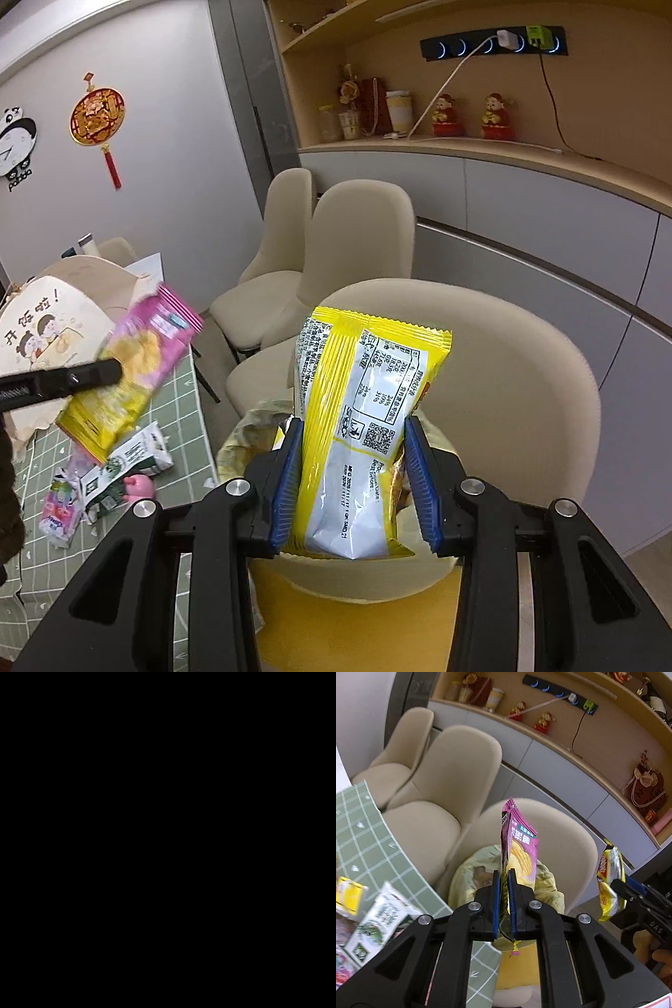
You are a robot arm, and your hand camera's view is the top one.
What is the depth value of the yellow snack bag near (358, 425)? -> roughly 11.2 centimeters
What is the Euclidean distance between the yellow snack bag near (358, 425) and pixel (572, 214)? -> roughly 56.4 centimeters
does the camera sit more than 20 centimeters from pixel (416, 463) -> nope
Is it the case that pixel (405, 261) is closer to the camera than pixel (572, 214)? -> nope
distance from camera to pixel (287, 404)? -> roughly 35.8 centimeters
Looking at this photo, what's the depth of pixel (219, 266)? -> roughly 208.4 centimeters
